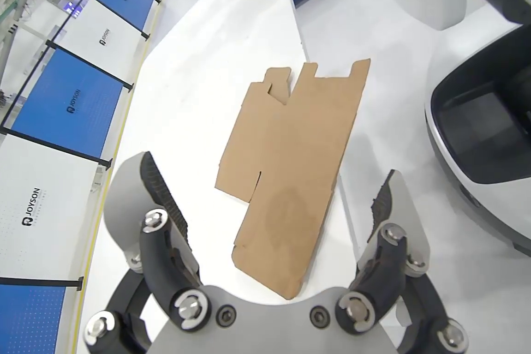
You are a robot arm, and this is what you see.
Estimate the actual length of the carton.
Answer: about 9.4 inches
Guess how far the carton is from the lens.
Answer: about 9.0 inches
